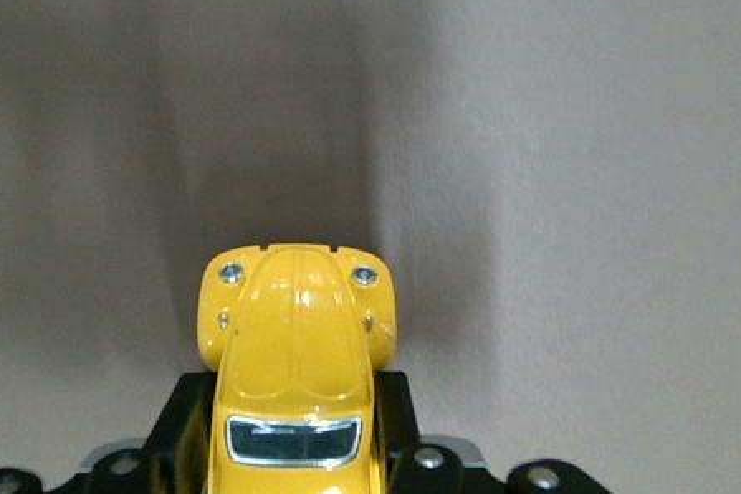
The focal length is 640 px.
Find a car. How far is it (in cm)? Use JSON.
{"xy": [293, 316], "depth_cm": 14.2}
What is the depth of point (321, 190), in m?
0.16
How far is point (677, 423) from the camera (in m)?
0.17
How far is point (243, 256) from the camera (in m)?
0.15
